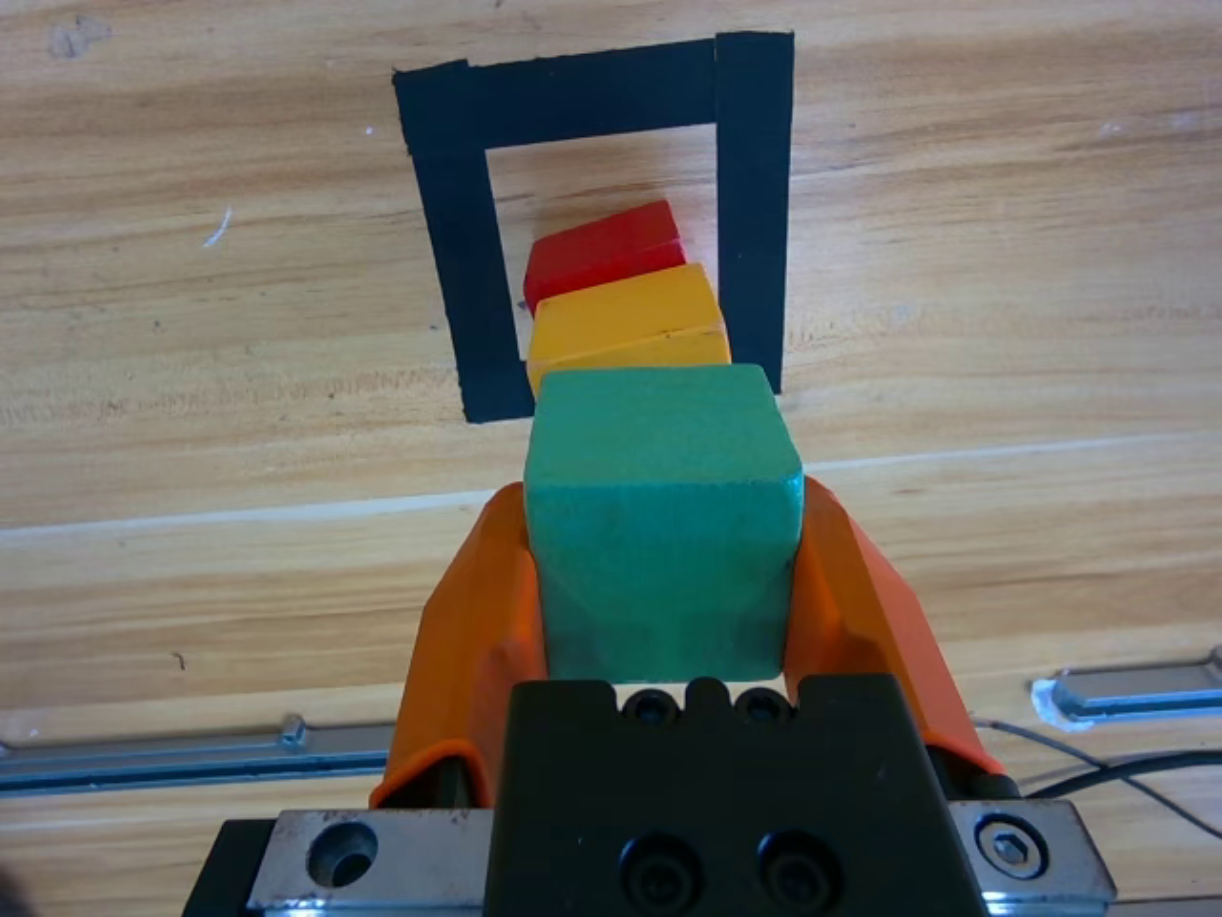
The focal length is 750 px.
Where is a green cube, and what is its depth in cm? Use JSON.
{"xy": [663, 472], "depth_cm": 11.3}
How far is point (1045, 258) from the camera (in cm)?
21.9
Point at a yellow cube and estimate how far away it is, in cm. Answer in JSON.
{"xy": [652, 319], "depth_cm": 15.7}
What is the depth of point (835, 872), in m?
0.062
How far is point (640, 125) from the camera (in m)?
0.198
